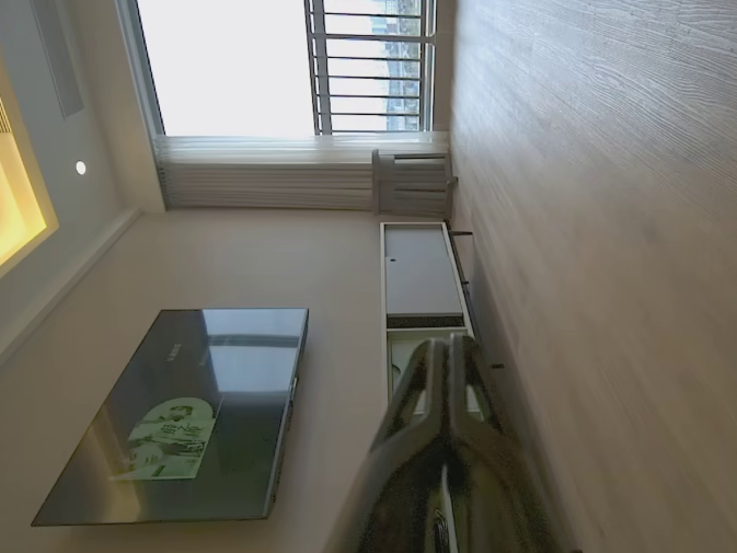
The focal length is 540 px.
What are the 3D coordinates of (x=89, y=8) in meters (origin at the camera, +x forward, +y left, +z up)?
(3.469, 1.685, 1.634)

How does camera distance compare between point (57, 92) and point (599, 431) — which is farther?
point (57, 92)

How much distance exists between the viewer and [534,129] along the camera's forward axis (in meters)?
1.683

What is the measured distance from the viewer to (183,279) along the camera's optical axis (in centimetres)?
334.1

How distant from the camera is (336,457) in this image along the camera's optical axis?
2.125 metres

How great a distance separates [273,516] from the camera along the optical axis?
1944 mm

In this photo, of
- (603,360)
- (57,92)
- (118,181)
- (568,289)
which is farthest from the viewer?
(118,181)

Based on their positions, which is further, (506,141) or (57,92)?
(57,92)

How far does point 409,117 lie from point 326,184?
2.628 feet

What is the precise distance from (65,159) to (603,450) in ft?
11.803

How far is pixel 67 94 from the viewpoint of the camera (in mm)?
3533

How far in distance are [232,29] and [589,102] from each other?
10.549ft

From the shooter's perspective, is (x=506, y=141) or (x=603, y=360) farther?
(x=506, y=141)

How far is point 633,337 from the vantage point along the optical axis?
1043 mm

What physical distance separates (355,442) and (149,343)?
1193 millimetres

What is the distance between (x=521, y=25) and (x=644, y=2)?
0.962 metres

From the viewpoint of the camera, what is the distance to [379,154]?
12.046 ft

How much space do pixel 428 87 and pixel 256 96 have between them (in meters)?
1.247

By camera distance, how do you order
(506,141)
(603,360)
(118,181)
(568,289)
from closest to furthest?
(603,360) < (568,289) < (506,141) < (118,181)

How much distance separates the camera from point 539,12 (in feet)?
5.214

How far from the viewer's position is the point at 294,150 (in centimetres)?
394.6

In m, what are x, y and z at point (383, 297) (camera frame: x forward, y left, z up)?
(2.292, -0.069, -0.090)

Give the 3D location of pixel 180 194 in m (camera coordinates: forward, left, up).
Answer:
(4.158, 1.357, 0.600)
